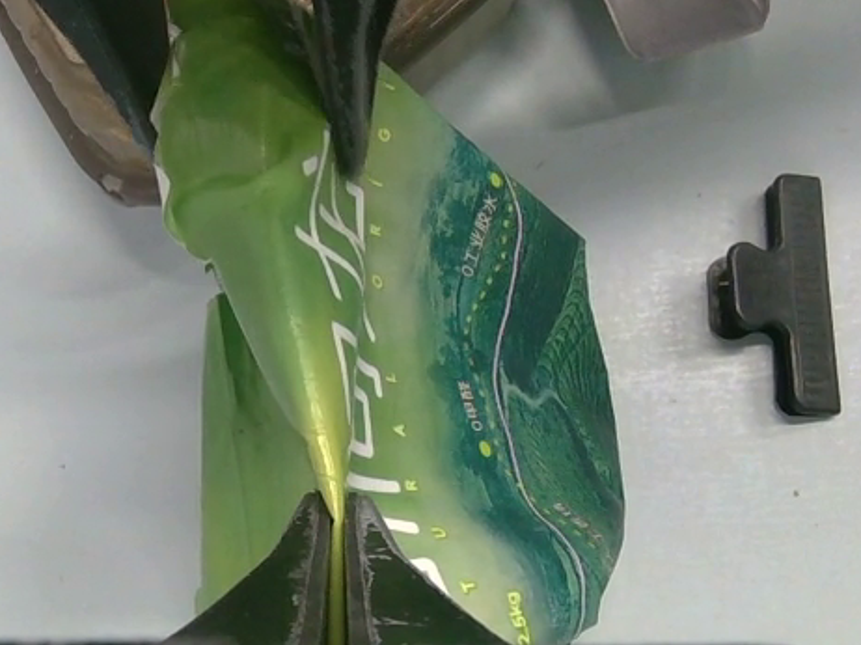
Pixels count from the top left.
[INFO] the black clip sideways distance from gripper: right 7 in
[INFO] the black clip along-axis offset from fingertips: 5 in
